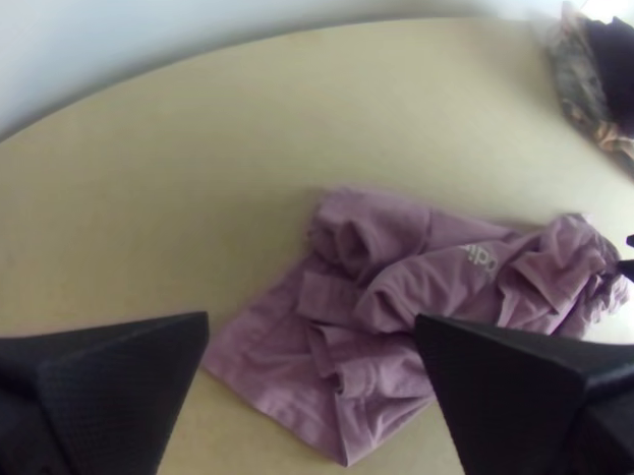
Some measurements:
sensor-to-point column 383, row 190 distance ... 34 centimeters
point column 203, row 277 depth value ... 29 centimeters
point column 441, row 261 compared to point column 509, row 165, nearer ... point column 441, row 261
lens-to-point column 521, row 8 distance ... 63 centimeters
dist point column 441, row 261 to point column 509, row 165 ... 20 centimeters
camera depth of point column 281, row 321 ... 28 centimeters
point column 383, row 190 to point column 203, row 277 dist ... 19 centimeters
